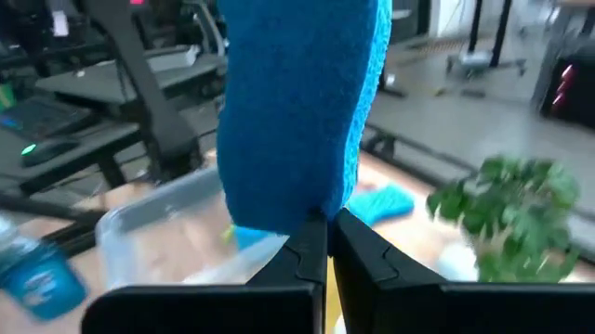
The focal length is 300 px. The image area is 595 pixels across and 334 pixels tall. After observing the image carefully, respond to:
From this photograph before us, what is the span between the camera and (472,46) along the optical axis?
3.460m

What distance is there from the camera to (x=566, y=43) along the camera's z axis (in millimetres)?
2150

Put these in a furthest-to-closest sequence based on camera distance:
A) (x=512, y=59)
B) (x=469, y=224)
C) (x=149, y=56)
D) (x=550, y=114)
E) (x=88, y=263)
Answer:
(x=512, y=59) > (x=550, y=114) > (x=149, y=56) > (x=88, y=263) > (x=469, y=224)

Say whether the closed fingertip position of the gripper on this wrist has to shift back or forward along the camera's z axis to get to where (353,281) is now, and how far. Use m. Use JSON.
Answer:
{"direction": "back", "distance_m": 0.037}

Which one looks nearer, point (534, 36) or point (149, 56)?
point (149, 56)

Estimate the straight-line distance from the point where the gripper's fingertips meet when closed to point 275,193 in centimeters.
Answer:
2.3

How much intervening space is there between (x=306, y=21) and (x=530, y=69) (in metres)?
3.717

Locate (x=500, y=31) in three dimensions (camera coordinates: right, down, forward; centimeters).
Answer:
(202.6, -140.5, 306.5)

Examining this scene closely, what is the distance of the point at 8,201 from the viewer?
17.68 inches

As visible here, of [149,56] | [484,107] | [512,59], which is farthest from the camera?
[512,59]

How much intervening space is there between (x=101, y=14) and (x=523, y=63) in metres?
3.628

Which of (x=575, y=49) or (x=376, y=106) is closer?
(x=575, y=49)

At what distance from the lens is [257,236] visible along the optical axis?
1.402ft

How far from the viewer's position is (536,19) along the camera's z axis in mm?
3075

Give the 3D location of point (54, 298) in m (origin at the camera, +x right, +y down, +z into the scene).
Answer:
(-0.344, 0.181, 0.410)

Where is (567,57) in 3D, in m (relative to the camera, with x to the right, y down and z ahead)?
(1.851, -0.776, 2.091)

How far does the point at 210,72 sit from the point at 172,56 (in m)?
0.157

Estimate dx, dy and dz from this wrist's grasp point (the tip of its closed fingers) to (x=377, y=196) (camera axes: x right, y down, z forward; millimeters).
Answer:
(120, 33, 422)

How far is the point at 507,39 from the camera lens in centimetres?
324.2

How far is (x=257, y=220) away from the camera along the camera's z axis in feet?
0.399

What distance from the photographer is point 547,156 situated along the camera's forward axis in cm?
196.1

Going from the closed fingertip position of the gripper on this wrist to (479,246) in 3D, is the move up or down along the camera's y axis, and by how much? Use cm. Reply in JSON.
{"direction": "down", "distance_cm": 8.1}

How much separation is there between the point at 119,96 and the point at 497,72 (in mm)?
3666

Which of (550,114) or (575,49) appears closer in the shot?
(575,49)

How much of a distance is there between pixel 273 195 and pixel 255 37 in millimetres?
56

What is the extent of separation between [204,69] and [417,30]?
480.2cm

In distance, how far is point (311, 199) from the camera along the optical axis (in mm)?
108
